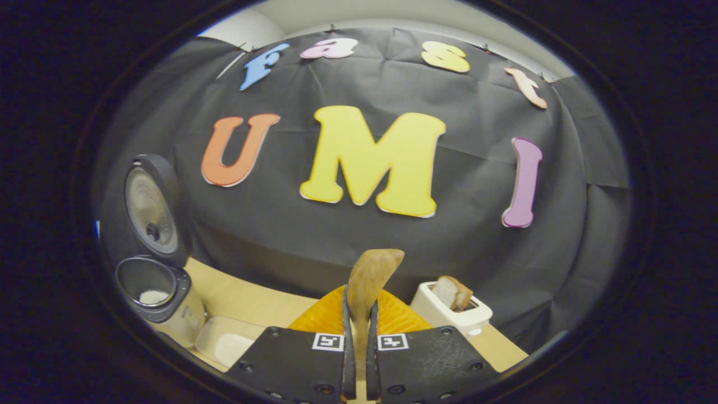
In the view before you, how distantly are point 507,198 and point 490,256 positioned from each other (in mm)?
197

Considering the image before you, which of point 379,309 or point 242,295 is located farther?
point 242,295

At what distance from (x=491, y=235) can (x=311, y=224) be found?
19.56 inches

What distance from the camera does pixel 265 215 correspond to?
0.48 meters

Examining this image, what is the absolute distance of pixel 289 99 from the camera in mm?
469

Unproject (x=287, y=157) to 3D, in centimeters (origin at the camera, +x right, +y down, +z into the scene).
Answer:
(-19.4, -19.7, 47.4)

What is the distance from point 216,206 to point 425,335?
0.68 m

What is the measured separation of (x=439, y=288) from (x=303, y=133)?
1.957ft

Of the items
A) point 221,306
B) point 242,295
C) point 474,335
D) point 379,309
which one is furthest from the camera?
point 242,295

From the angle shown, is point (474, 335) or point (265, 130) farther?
point (265, 130)

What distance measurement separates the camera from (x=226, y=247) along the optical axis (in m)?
0.52

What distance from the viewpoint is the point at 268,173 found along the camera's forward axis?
1.574 feet

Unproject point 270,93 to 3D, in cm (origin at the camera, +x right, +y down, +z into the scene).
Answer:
(-31.5, -52.3, 47.6)

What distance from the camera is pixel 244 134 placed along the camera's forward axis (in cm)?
48.9

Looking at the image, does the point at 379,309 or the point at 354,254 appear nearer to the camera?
the point at 379,309

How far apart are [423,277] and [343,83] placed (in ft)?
2.32

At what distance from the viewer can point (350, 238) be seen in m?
0.46

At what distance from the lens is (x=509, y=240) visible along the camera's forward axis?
16.12 inches

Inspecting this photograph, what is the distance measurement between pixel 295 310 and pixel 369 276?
456 millimetres

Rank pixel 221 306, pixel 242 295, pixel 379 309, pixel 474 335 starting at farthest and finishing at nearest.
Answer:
pixel 242 295
pixel 221 306
pixel 474 335
pixel 379 309

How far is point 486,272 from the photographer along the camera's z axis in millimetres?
449

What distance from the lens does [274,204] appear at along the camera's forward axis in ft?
1.57

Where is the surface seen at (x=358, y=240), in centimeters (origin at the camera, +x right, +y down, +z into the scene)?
(0.6, 6.0, 46.0)
